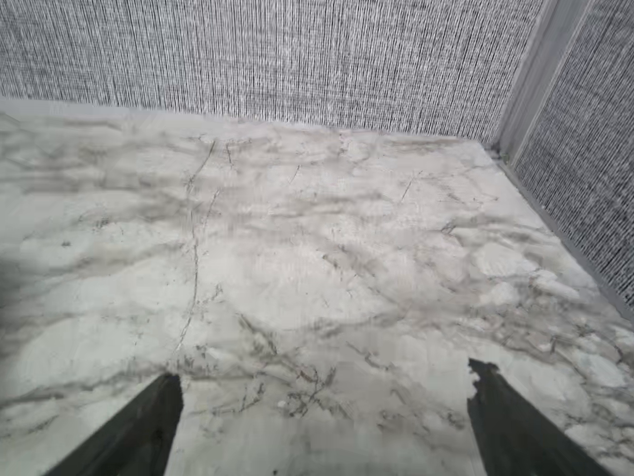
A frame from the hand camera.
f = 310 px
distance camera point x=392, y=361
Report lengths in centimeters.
20.2 centimeters.
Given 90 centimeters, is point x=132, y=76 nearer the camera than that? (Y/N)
Y.
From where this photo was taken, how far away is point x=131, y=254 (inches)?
10.3 inches.
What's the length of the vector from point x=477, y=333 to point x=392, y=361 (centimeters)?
7.0 centimeters.
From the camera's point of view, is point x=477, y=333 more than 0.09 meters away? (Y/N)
Y.
